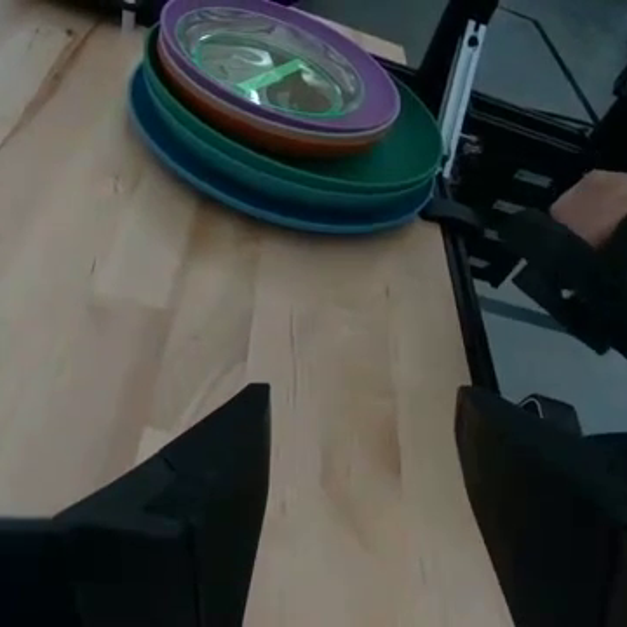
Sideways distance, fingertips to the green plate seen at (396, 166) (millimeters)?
Right by 50 mm
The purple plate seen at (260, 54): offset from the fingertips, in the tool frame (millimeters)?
Left by 59 mm, then up by 100 mm, then forward by 386 mm
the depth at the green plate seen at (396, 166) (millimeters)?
Roughly 461 mm
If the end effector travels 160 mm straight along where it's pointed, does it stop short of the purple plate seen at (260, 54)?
Yes
